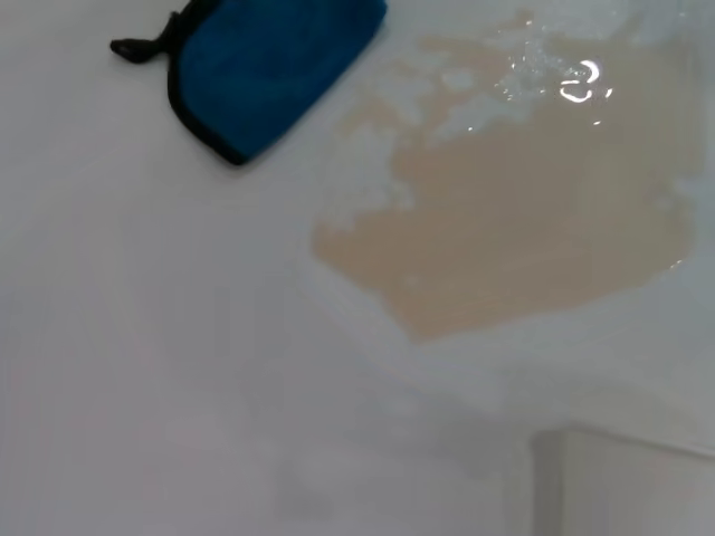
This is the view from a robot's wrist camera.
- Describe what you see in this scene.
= A shiny, light brown liquid is spread in an uneven patch across a white surface. A blue cloth item with black trim and a small black loop lies to the upper left of it. Part of a pale, flat-sided object shows in the bottom right corner.
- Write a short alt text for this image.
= A light brown puddle on a white surface, with a blue cloth item trimmed in black near the top.
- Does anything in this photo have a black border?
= Yes, the blue cloth item has a black edge.
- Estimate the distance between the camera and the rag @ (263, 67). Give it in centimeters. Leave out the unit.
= 37.7
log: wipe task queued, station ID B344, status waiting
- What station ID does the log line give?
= The station ID is B344.
